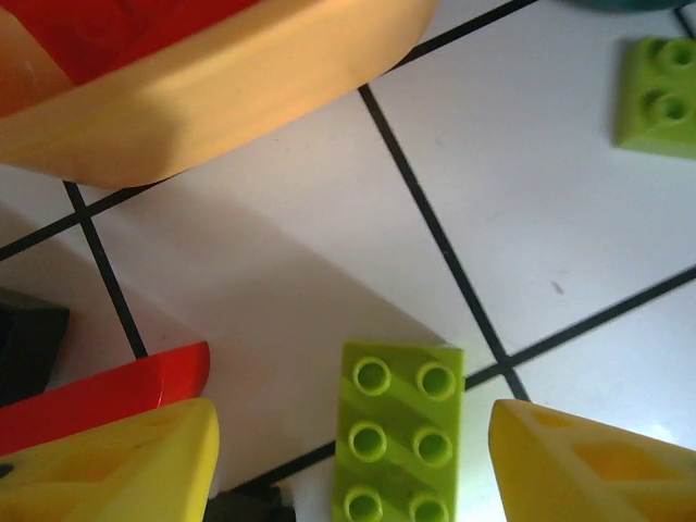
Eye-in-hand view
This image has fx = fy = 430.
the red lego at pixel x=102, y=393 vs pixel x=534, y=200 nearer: red lego at pixel x=102, y=393
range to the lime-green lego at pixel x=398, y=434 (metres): 0.109
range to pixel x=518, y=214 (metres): 0.131
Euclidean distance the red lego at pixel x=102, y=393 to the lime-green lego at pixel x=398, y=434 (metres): 0.073
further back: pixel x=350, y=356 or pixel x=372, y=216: pixel x=372, y=216
